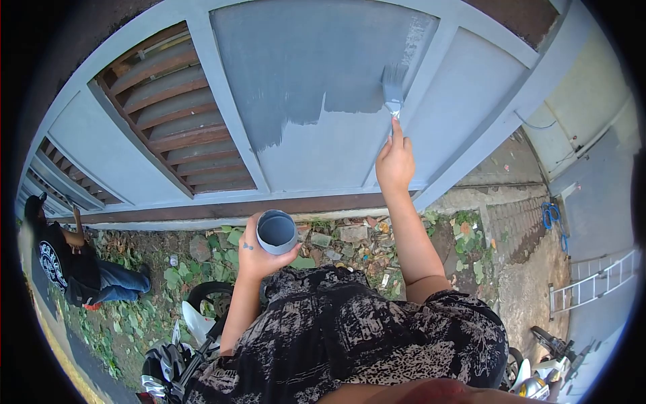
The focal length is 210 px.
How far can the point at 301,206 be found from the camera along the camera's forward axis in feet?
3.866

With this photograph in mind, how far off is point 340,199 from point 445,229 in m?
1.084

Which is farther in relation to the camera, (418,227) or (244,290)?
(418,227)

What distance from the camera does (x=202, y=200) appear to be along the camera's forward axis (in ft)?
2.879

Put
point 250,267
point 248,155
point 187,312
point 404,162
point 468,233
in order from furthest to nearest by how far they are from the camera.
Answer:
point 468,233, point 187,312, point 248,155, point 404,162, point 250,267

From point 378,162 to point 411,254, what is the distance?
20.7 centimetres

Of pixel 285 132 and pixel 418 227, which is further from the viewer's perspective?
pixel 285 132

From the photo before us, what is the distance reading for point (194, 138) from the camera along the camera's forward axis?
1.793 ft

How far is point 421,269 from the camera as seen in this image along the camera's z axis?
400mm

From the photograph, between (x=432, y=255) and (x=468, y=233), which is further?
(x=468, y=233)

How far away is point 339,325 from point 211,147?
0.685m

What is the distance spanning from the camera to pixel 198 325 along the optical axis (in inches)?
28.59

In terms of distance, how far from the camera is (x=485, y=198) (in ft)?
5.590

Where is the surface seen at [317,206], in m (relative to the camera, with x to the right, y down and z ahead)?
(-0.087, 0.040, 1.212)

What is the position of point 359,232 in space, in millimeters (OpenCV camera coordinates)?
(180, 218, 1368)

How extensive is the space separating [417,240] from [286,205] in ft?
2.868

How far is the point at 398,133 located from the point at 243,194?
74.4 centimetres

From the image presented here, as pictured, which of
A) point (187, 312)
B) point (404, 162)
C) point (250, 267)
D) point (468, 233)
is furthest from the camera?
point (468, 233)

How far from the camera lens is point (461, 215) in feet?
5.419

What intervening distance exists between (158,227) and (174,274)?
39.7cm

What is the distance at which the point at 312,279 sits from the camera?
0.427 meters

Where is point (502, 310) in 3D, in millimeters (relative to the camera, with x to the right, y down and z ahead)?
(1831, 1185, 1395)

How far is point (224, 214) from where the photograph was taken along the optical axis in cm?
119.7
